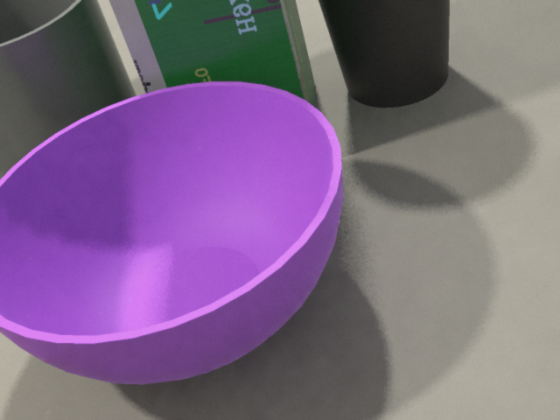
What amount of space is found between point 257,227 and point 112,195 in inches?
2.64

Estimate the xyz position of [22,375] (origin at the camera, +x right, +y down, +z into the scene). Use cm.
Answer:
(-10.4, 6.7, 31.1)

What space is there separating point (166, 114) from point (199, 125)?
1.5 cm

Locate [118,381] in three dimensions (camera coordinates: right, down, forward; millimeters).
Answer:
(-53, 57, 255)

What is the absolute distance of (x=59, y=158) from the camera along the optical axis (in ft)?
1.08

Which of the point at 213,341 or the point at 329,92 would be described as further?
the point at 329,92

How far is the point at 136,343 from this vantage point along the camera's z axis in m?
0.23

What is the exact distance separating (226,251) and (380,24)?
12.8 cm

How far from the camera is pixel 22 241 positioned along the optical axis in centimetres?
31.2

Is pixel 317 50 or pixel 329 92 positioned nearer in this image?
pixel 329 92

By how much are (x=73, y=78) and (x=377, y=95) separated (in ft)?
0.49

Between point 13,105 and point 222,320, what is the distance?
7.48 inches

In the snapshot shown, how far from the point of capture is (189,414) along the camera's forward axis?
0.28 metres

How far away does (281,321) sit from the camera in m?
0.26

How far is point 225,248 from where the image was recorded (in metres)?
0.34

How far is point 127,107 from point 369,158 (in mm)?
115

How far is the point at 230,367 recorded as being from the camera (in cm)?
28.9

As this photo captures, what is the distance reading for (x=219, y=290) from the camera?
31.6cm

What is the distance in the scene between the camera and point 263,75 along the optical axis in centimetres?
33.9

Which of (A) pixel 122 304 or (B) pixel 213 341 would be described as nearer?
(B) pixel 213 341

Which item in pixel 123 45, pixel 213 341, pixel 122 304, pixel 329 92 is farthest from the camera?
pixel 123 45

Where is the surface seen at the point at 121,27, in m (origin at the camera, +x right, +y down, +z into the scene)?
(-0.067, -0.077, 0.324)

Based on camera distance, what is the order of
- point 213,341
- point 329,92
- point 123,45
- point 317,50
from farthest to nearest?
point 123,45 > point 317,50 > point 329,92 > point 213,341
